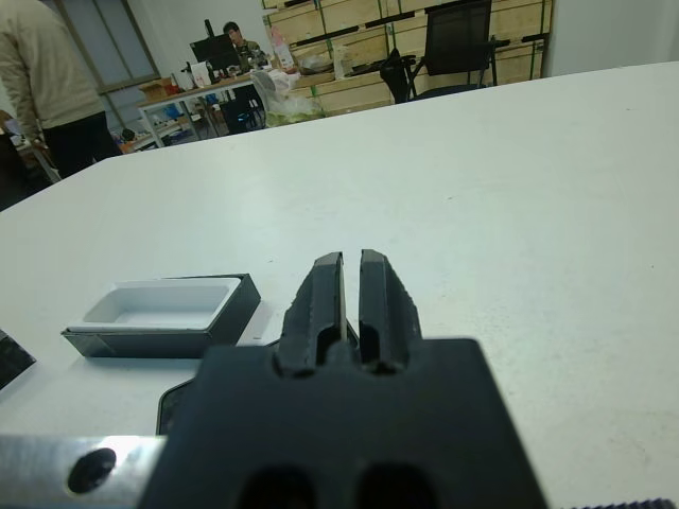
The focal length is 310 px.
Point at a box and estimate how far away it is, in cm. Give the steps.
Position in the image: (131, 329)
Endpoints: (69, 325), (252, 314)
Span in the image = √((252 - 69)² + (325 - 314)²) = 183 px
Real span ≈ 10.4 cm
Depth = focal length · real span / span in the image = 310 · 10.4 / 183 = 17.6 cm
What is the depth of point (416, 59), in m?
2.166
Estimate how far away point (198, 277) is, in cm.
19.2
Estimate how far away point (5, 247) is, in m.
0.410
